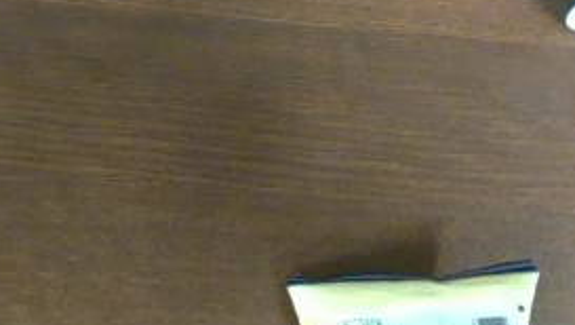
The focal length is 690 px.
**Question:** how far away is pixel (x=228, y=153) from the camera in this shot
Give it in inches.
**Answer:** 16.1 in.

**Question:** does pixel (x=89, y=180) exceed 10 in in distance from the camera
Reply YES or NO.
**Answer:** YES

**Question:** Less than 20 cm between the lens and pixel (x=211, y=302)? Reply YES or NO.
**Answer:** NO

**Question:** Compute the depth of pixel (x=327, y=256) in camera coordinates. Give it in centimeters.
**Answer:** Its depth is about 40.9 cm.

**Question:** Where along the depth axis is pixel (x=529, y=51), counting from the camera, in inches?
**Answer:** Looks like 18.0 in.

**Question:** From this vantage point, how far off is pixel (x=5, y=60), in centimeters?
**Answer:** 39.5 cm or so.

